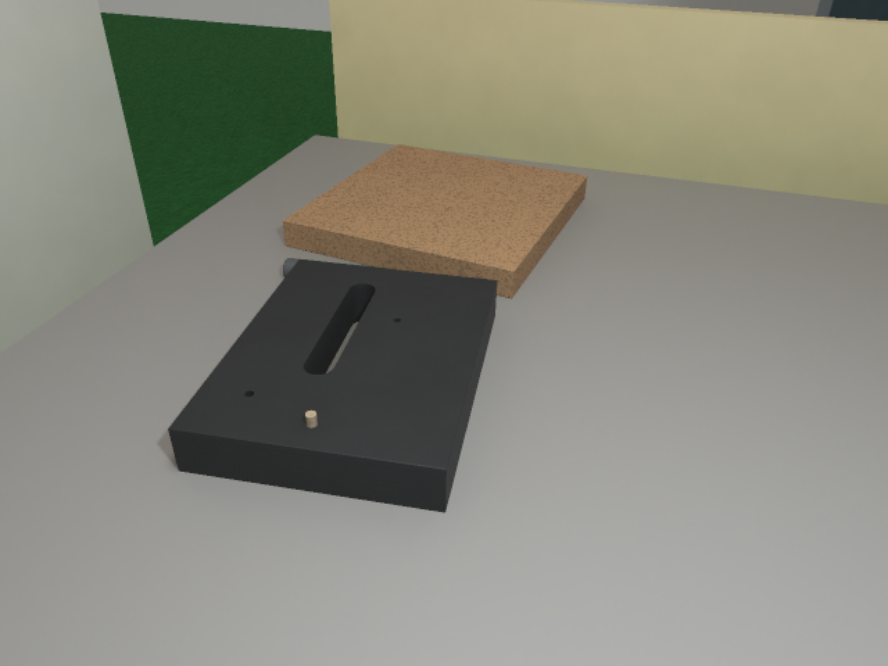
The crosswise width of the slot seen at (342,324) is 1.8 centimeters.
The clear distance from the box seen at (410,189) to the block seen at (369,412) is 2.8 centimeters.
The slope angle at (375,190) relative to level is 0°.
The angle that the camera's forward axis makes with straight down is 57°.
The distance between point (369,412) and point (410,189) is 32.0 centimeters.
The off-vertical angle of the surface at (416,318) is 90°.
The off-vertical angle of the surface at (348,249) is 0°.
